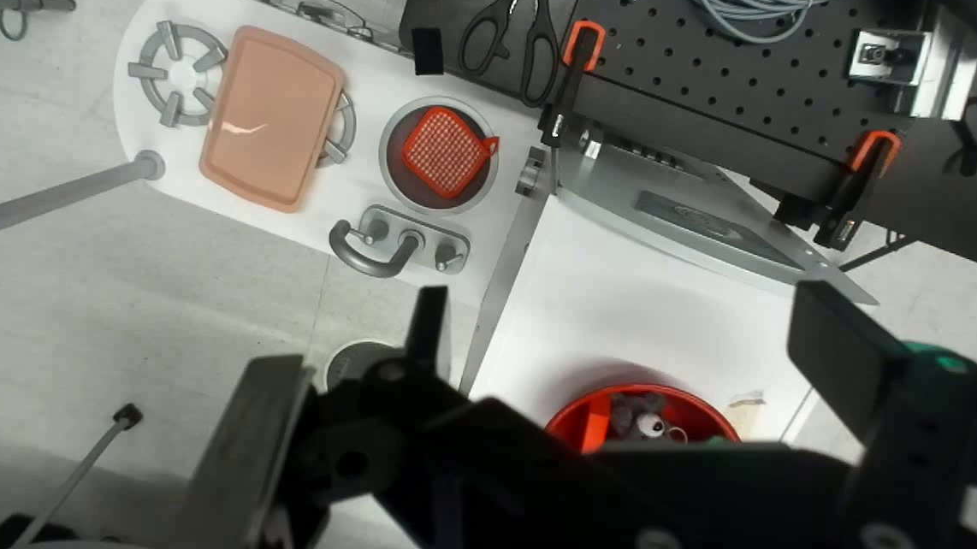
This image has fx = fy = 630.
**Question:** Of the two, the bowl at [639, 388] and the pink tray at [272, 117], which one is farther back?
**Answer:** the pink tray

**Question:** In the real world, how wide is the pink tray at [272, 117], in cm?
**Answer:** 15.4 cm

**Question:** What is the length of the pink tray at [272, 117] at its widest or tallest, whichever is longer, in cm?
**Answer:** 22.7 cm

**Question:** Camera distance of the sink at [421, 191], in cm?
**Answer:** 88.6 cm

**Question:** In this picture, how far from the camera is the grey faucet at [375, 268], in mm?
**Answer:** 761 mm

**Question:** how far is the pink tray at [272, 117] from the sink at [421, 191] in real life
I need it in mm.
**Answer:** 220 mm

